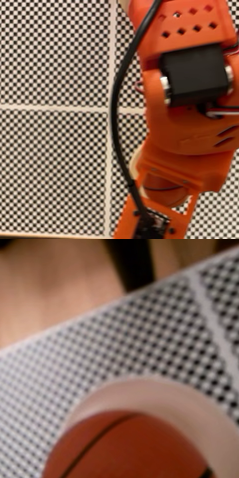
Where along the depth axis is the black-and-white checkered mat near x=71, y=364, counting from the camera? 22.4 centimeters.
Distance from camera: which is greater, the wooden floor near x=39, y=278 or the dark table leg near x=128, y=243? The wooden floor.
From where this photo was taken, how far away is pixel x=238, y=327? 19.9 centimeters.
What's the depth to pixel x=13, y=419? 22.4 centimeters.
